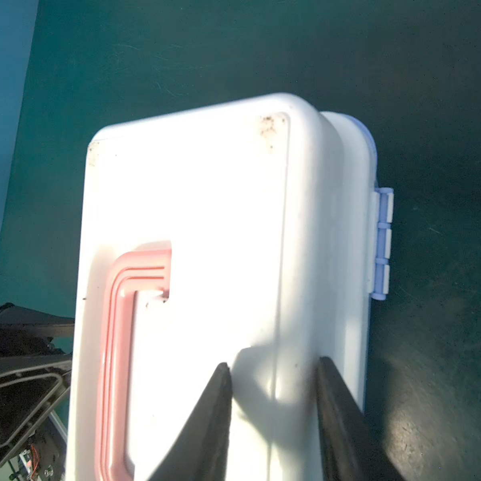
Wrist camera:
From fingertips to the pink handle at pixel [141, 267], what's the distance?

71 millimeters

